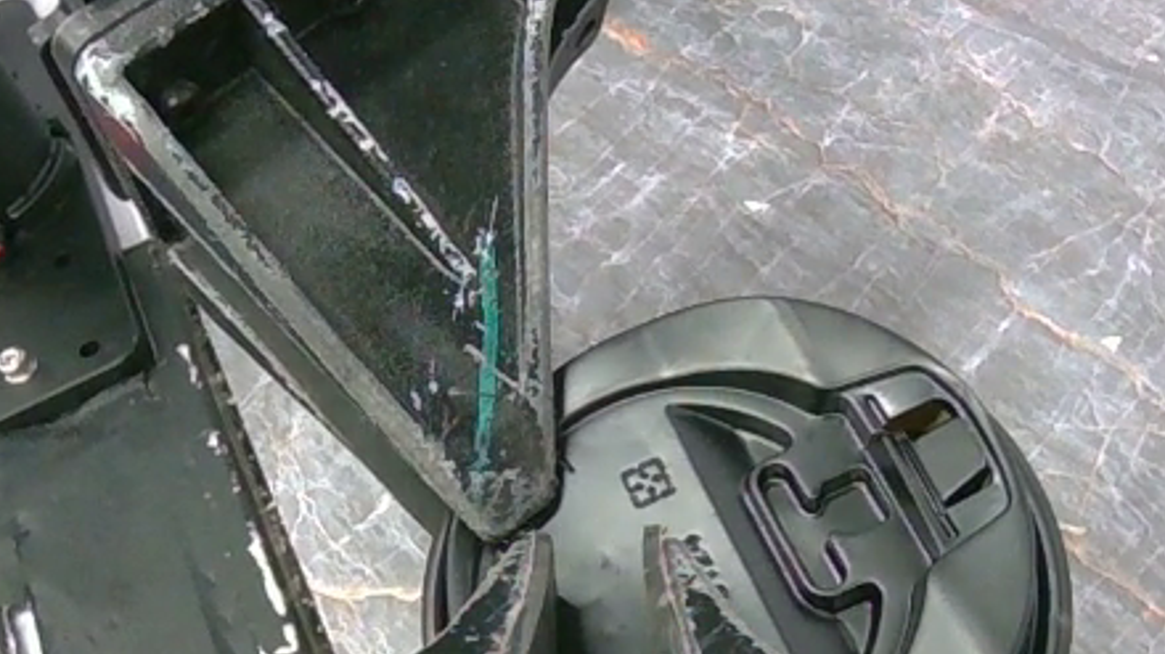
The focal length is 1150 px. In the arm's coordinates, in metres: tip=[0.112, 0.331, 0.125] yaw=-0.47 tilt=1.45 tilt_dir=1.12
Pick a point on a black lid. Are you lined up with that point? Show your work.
Black lid: at (774, 432)
Where the gripper would land if lowered vertically: (608, 599)
Offset right in the image ≈ 0.024 m
Offset up in the image ≈ 0.025 m
Image right, in the arm's axes = (cos(yaw), sin(yaw)) = (cos(-0.47), sin(-0.47)) = (0.892, -0.453)
Image up, in the arm's axes = (-sin(yaw), cos(yaw)) = (0.453, 0.892)
Move = offset right × image right + offset up × image up = 0.024 × (0.892, -0.453) + 0.025 × (0.453, 0.892) = (0.033, 0.011) m
New position = tip + move = (0.112, 0.331) + (0.033, 0.011) = (0.145, 0.342) m
Distance to move = √(0.033² + 0.011²) = 0.035 m
Lined up (within 0.02 m)? 0.035 ≥ 0.02, so no
